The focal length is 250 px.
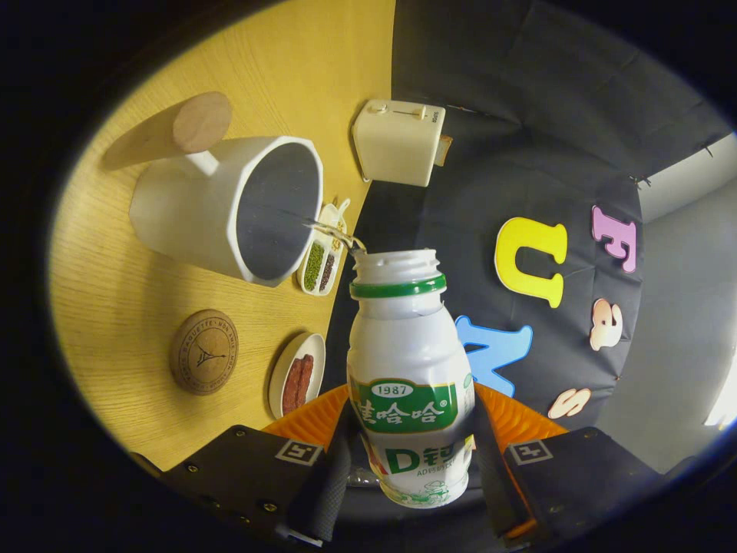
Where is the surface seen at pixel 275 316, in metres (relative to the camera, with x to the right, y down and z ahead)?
(-0.124, 0.057, 0.312)

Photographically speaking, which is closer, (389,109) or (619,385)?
(389,109)

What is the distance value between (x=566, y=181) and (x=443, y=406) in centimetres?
99.7

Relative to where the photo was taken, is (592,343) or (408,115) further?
(592,343)

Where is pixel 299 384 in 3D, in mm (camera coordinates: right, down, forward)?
(-111, 180, 335)

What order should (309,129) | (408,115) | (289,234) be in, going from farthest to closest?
(408,115)
(309,129)
(289,234)

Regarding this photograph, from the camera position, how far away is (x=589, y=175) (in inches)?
24.87

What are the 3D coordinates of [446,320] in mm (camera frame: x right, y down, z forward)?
(30, 20, 94)

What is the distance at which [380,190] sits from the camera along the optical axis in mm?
726

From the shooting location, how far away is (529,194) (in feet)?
2.182

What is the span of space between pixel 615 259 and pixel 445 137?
83.1cm

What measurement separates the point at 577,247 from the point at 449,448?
2.909ft

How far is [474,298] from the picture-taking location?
26.21 inches

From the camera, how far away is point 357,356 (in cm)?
9.5

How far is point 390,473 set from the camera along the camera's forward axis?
0.088 metres

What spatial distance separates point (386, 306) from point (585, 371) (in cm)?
96.7

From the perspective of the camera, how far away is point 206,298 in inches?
7.27

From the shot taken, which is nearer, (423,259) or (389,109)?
(423,259)

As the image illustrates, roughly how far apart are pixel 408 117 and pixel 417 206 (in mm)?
382

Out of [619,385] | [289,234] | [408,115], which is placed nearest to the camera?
[289,234]

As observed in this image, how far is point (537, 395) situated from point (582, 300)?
403 mm

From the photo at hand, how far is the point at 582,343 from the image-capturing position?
0.595 metres

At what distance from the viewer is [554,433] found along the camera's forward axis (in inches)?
2.33
